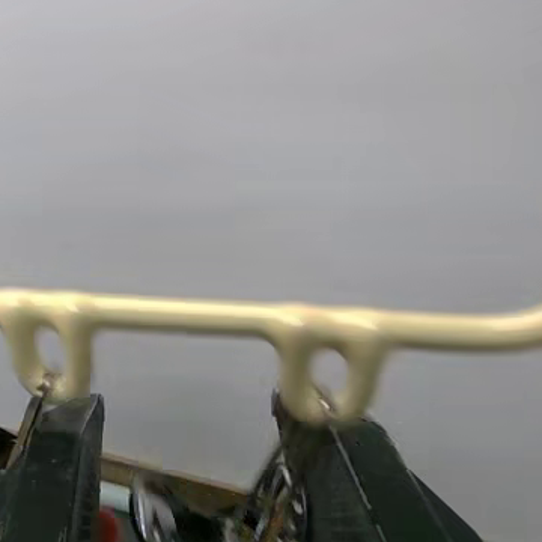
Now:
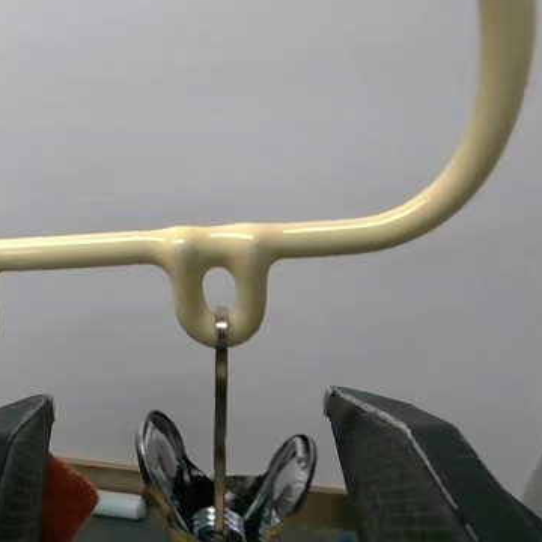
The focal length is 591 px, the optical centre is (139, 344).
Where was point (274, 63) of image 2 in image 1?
[344, 85]
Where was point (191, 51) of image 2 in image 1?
[262, 65]
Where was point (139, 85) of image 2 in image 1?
[205, 92]
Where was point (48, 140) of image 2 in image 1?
[108, 137]
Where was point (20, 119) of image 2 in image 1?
[83, 114]
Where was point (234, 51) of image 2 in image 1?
[304, 69]
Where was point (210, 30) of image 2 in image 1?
[283, 46]
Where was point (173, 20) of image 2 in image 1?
[248, 31]
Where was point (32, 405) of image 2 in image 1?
on the gripper
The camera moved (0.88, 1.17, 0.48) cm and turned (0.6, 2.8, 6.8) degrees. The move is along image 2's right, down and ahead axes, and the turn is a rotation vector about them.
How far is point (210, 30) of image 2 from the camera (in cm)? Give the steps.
Match in image 1: (283, 46)
Lens distortion: small
Corrected for the turn = (283, 46) rotated by (-0.6, -2.8, -6.8) degrees = (217, 43)
Parallax in y = 43 − 30 = 13 px
Pixels from centre = 43 − 344 = -301 px
Depth = (focal length × move down − pixels from centre × move ahead) / parallax = (591 × 1.17 − (-301) × 0.48) / 13 = (691.47 − (-144.48)) / 13 = 835.95 / 13 = 64.3 cm
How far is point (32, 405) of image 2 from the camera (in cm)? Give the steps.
Match in image 1: it moves with the camera, so can't triangulate
Estimated depth ≈ 9.9 cm
